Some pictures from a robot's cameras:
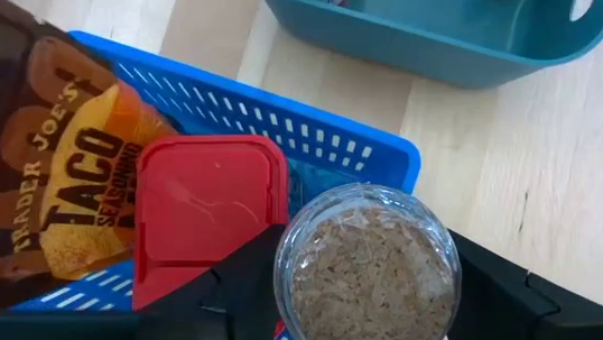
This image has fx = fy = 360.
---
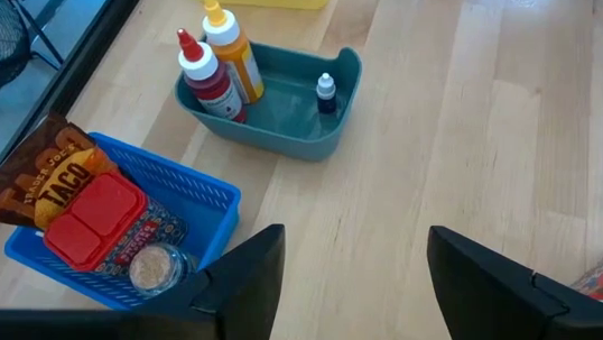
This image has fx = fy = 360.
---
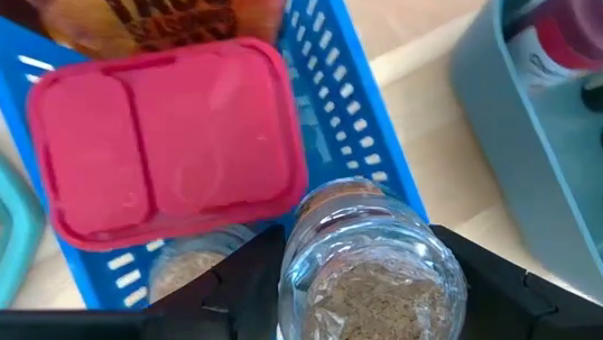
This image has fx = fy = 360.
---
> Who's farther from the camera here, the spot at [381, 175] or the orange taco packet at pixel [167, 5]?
spot at [381, 175]
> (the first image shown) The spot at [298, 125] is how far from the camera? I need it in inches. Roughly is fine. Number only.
6
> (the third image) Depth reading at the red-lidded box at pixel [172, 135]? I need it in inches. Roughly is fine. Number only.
4
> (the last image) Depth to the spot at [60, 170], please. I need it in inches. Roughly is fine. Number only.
4
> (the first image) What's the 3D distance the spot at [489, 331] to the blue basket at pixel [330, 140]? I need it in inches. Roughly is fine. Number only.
4
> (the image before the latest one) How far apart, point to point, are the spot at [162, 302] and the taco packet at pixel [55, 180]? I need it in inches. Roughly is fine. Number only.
10
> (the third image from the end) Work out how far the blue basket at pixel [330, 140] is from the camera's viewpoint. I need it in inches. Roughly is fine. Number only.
6
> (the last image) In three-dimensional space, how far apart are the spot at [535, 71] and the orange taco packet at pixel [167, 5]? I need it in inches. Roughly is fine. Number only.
5
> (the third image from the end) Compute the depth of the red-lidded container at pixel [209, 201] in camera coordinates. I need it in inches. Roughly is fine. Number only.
4
